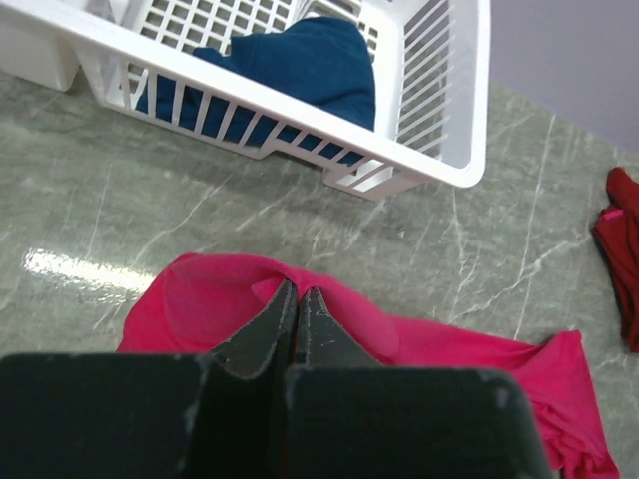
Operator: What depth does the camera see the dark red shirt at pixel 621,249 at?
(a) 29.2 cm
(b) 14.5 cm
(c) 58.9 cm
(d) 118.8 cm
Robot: (c)
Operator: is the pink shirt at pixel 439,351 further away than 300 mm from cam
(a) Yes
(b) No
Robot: (a)
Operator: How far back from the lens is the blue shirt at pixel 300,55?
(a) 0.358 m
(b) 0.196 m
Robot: (a)
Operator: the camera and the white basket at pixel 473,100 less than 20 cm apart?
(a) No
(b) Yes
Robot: (a)
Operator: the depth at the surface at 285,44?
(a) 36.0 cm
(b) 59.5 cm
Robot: (a)
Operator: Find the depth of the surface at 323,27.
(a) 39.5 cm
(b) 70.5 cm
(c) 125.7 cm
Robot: (a)
